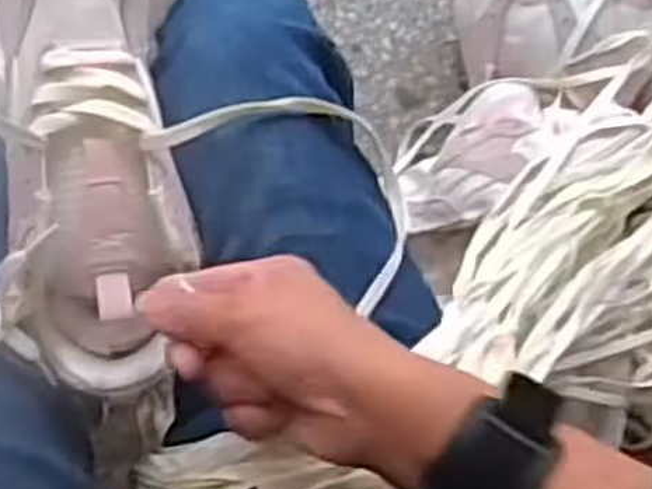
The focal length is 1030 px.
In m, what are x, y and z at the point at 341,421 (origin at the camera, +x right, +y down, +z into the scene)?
(0.005, 0.067, 0.396)

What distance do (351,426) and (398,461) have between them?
0.072 feet

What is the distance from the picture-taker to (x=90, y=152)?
1.542 ft

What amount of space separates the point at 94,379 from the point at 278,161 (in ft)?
0.450

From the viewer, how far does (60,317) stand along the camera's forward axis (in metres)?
0.500

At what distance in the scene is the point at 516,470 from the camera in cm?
37.5

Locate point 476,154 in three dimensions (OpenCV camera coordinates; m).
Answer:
(0.121, -0.074, 0.870)

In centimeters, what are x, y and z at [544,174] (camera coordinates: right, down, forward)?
(16.7, -5.4, 82.6)

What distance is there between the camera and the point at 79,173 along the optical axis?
18.43 inches

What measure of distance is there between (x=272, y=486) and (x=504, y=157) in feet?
1.451

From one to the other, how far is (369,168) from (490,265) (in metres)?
0.200

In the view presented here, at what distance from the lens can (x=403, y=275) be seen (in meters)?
0.520

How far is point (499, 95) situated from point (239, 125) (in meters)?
0.462

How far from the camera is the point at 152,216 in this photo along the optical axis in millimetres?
481

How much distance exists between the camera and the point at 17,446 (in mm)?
477

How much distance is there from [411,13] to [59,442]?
645mm

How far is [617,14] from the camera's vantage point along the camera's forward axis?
0.893 metres

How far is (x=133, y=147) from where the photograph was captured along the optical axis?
1.560 feet
